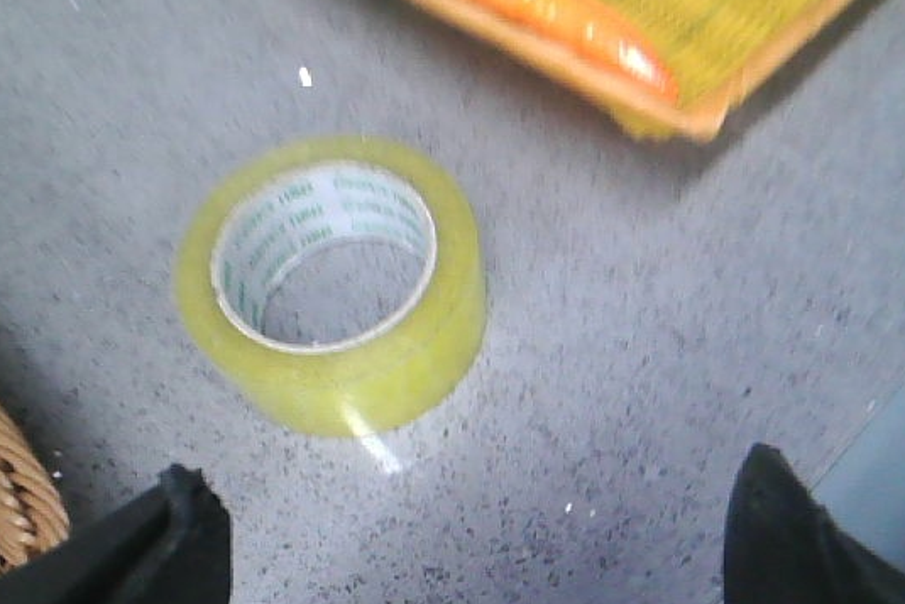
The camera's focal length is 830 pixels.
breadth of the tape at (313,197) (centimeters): 12
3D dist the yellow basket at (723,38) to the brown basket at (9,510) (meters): 0.34
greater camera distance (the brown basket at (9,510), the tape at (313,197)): tape
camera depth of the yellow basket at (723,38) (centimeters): 38
